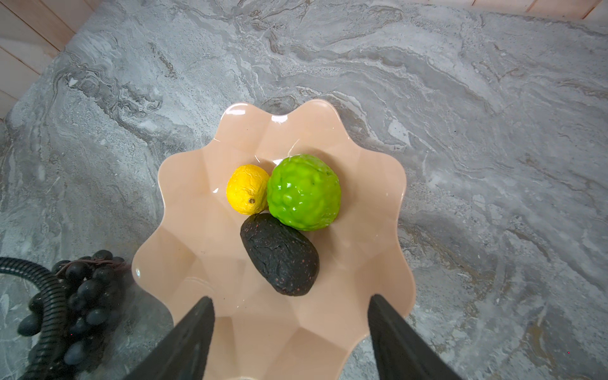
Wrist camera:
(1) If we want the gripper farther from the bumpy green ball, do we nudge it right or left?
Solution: left
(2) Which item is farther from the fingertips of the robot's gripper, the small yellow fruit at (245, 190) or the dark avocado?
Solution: the small yellow fruit
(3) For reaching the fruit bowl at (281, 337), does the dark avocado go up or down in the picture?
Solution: down
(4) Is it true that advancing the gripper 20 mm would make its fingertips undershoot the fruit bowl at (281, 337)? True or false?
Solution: true
